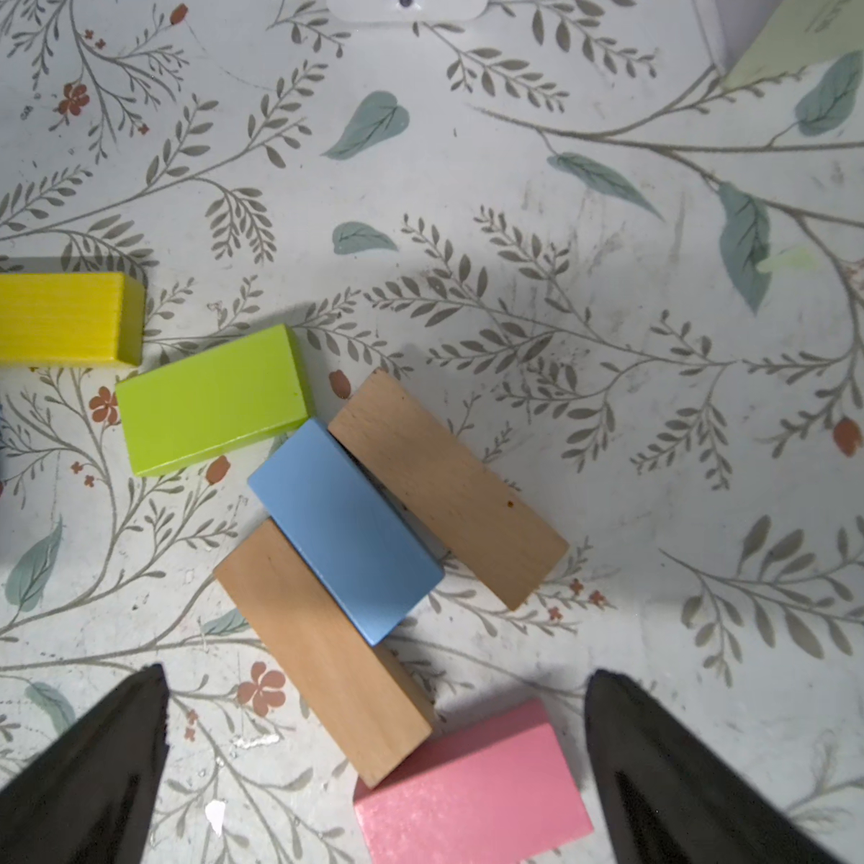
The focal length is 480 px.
how far to the pink rectangular wooden block located at (471, 786) from gripper tips in each direction
(in centimeters) Format: JSON Use signs: + is left and up and forward.
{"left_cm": -2, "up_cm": -6, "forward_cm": 2}
my fingertips and the plain tan wooden block located at (322, 651), less than 9cm apart? Format: JSON
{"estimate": true}
